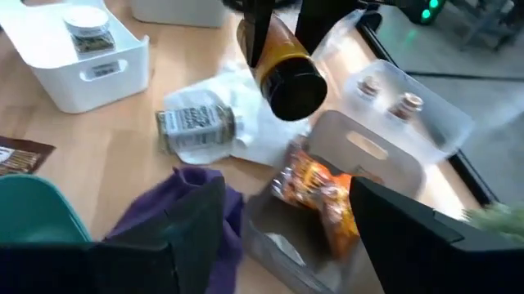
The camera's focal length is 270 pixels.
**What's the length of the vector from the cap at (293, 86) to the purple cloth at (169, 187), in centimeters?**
about 15.3 centimeters

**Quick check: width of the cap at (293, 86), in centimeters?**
about 4.3 centimeters

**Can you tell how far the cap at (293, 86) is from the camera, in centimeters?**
about 19.5 centimeters

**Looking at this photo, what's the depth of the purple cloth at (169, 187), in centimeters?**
about 25.7 centimeters

